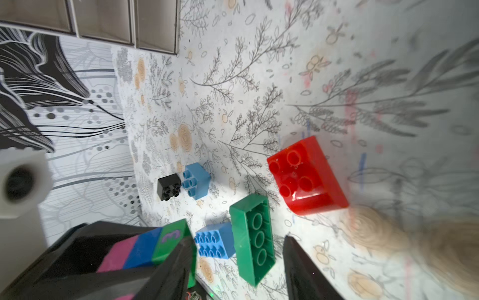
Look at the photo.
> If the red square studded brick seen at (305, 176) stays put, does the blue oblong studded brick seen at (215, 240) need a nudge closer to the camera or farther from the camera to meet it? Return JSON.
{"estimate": "closer"}
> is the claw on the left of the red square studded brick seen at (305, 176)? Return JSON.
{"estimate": true}
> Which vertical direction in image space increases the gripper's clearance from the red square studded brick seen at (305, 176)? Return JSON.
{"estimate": "down"}
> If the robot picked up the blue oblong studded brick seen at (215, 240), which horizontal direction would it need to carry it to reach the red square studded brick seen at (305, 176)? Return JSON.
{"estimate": "right"}
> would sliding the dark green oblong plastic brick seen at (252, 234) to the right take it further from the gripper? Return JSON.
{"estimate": true}
